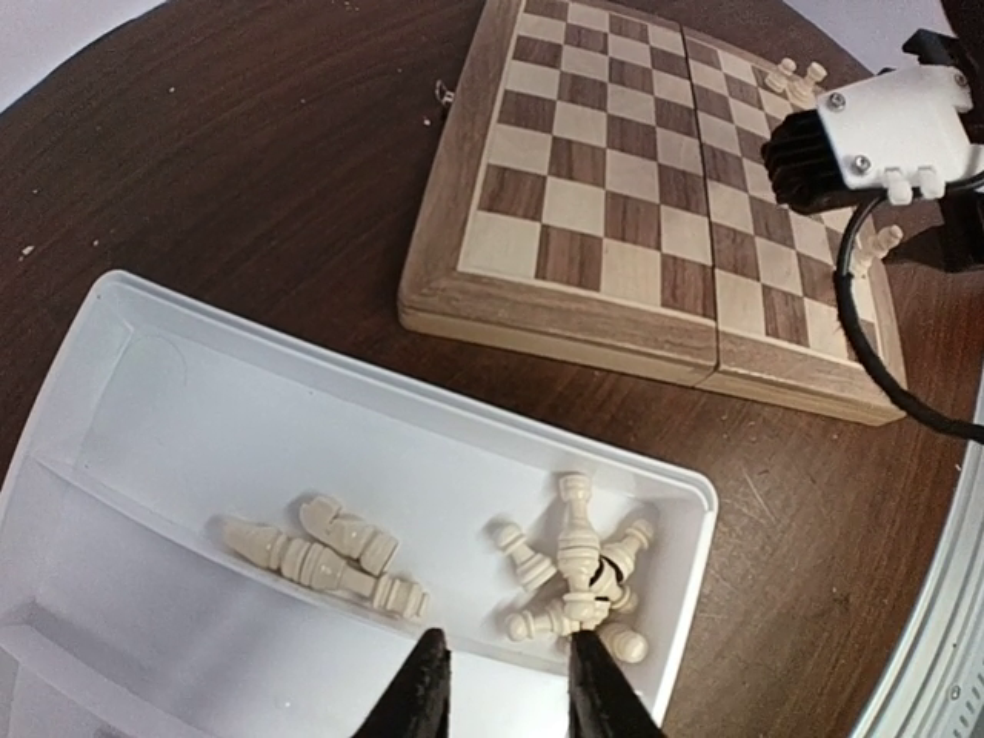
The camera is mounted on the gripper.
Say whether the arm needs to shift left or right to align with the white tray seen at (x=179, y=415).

Left.

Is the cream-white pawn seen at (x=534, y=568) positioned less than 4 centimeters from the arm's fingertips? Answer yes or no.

No.

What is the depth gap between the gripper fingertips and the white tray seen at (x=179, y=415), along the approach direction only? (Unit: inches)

Roughly 4.2 inches.

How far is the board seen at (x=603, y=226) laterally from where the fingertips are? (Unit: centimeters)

4.3 centimeters right.

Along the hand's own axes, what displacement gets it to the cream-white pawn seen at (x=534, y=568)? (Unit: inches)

0.3 inches right; 2.1 inches down; 3.2 inches forward.

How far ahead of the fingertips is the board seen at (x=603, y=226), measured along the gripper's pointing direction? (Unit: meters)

Roughly 0.182 meters.

